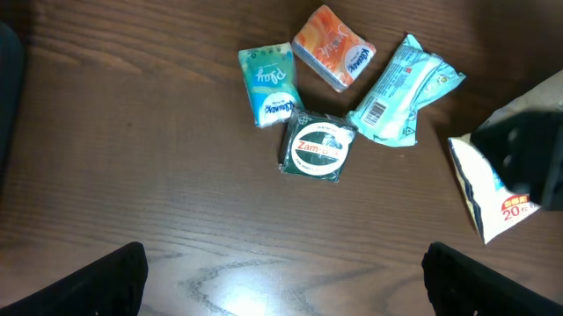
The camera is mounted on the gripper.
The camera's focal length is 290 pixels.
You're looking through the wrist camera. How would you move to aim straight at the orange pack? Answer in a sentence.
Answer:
In the wrist camera view, aligning the jaws with the orange pack takes a move of 0.052 m to the right and 0.043 m up.
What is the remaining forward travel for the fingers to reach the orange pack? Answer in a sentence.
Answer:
The orange pack lies ahead of the gripper tips, along the gripper axis, by 0.230 m.
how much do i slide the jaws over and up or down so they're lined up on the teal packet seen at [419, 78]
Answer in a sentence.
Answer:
Depth aside, aligning with the teal packet seen at [419, 78] needs a move of 0.138 m to the right and 0.018 m up.
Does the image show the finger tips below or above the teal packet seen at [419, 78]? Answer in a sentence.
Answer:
In the image, the finger tips are below the teal packet seen at [419, 78].
